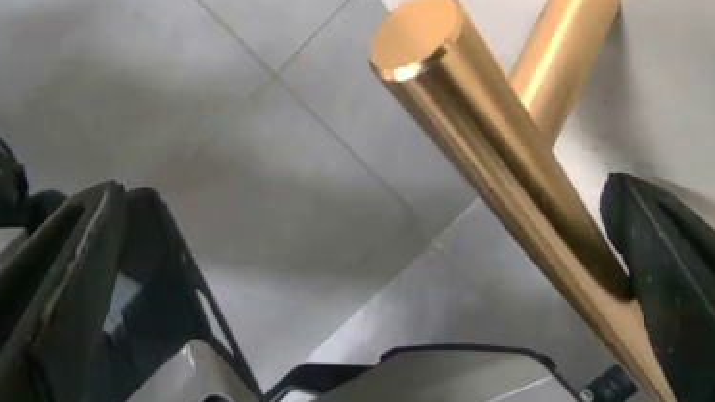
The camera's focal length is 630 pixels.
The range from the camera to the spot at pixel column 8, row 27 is 541 mm.
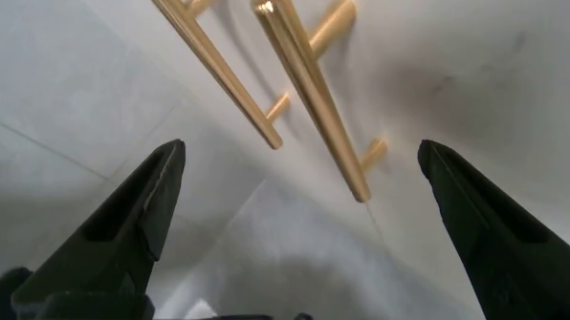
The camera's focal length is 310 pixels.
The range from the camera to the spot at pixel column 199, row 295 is 845 mm.
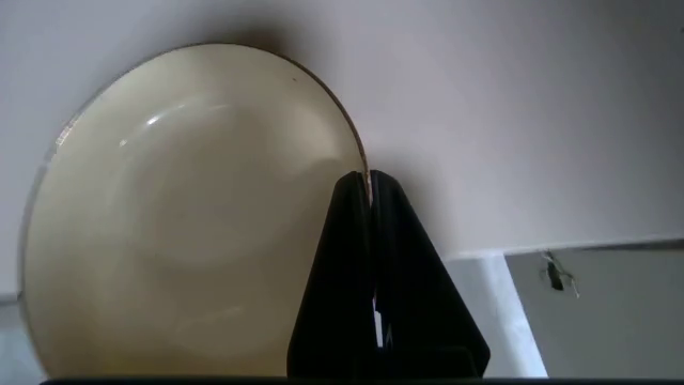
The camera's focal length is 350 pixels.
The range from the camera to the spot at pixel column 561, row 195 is 138 mm.
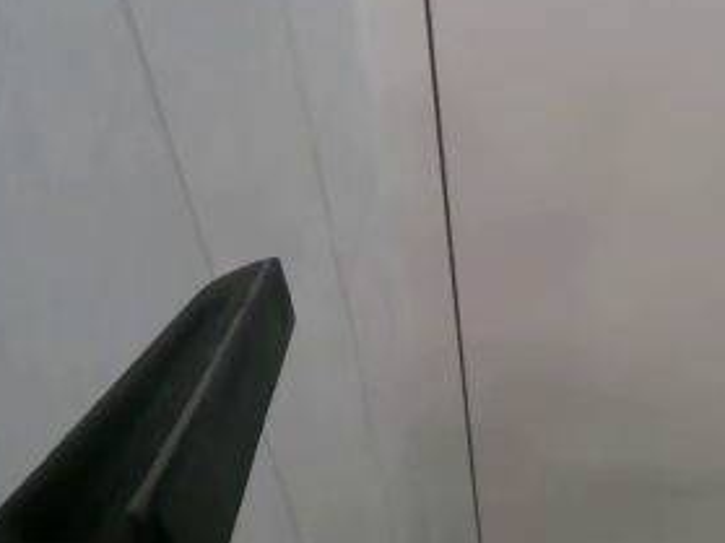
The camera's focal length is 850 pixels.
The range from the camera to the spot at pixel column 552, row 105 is 429 mm.
